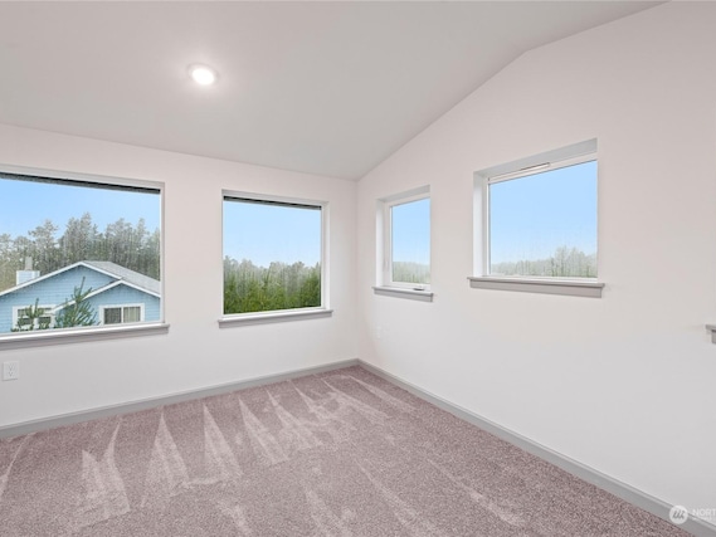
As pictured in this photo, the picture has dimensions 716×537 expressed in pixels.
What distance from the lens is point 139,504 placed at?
1738mm

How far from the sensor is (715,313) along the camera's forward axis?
1481mm

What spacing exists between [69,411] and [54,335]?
595 millimetres

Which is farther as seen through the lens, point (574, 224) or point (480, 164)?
point (480, 164)

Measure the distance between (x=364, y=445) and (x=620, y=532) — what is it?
137 cm

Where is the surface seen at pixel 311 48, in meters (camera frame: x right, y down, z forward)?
(-0.28, -1.31, 2.03)

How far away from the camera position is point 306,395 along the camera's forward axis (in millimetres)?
3136

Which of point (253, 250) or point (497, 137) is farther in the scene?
point (253, 250)

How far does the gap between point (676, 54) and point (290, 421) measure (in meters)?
3.14

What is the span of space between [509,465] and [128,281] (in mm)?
3209

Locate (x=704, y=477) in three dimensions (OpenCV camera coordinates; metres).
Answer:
(1.56, 0.94, 1.52)

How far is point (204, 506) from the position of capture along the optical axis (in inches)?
68.0

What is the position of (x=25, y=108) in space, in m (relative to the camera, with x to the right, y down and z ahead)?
(-2.19, -1.05, 2.25)

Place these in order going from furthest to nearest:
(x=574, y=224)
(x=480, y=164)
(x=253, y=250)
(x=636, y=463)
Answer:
(x=253, y=250), (x=480, y=164), (x=574, y=224), (x=636, y=463)

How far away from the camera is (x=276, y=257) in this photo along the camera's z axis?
3710mm

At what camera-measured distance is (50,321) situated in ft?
8.72

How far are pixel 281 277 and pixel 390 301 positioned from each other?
1.22 metres

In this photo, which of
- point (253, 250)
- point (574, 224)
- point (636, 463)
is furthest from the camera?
point (253, 250)

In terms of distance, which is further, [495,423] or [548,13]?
[495,423]

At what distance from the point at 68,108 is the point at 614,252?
349 centimetres

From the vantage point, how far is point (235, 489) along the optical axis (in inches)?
72.7

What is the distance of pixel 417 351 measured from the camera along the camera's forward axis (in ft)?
10.3

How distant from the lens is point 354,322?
159 inches
